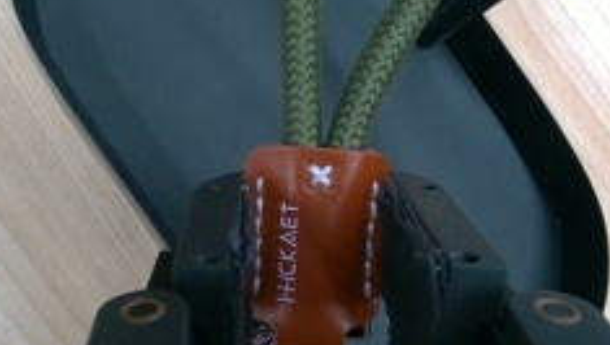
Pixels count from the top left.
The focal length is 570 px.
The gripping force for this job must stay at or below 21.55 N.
How far is the black tray at <146, 19> from where the picture was taken, in cm? -> About 23.9 centimetres.
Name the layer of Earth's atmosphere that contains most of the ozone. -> Most of the ozone is in the stratosphere.
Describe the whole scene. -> A brown leather piece with white stitching and lettering sits between two black gripper jaws. Two lengths of green braided cord extend from its top. Behind it is a dark tray on a light wood-grain surface.
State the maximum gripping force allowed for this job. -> The maximum gripping force allowed is 21.55 N.
how far is it the black tray at <146, 19> to point <250, 221>
In cm, please. -> About 17.9 centimetres.
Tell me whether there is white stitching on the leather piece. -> Yes, white stitching runs along both sides of the leather piece.
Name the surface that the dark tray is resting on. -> A light wood-grain surface.
Estimate depth: point <76, 268>. In cm, please. -> About 22.7 centimetres.
